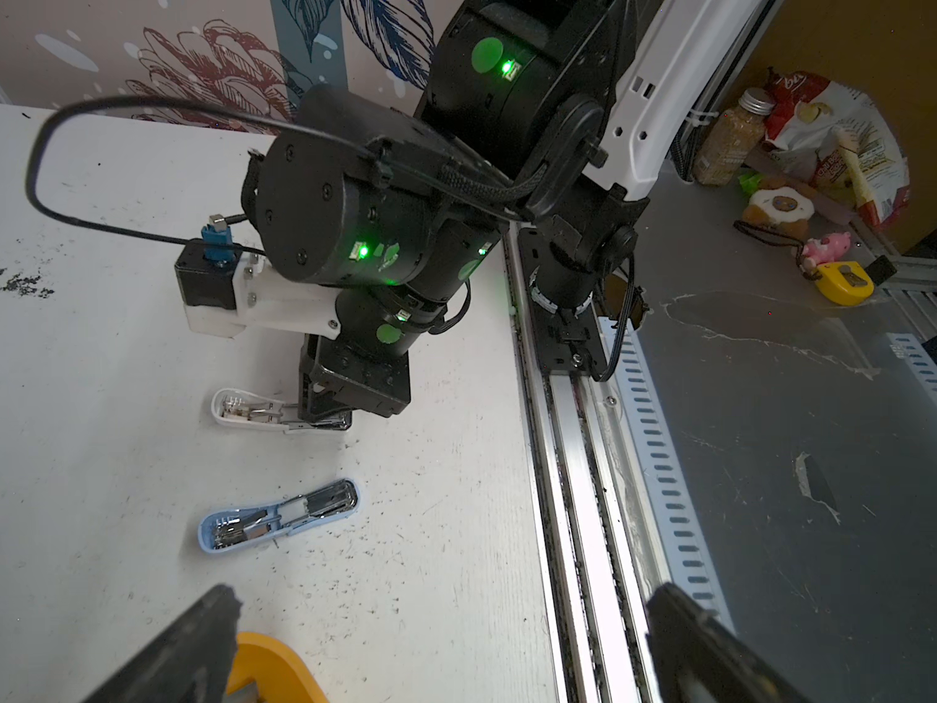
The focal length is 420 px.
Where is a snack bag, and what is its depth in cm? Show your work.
Location: (830, 135)
Edges: (776, 102), (909, 186)
Apparent size = sqrt((909 - 776)^2 + (186 - 102)^2) = 157 px
Physical size: about 20.1 cm
Distance = focal length * physical size / apparent size = 420 * 20.1 / 157 = 53.8 cm
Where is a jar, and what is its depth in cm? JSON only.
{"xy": [739, 127], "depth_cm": 57.4}
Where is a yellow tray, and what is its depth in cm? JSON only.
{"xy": [268, 664], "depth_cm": 24.2}
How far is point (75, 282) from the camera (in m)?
0.41
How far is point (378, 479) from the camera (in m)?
0.35
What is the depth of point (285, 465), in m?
0.35
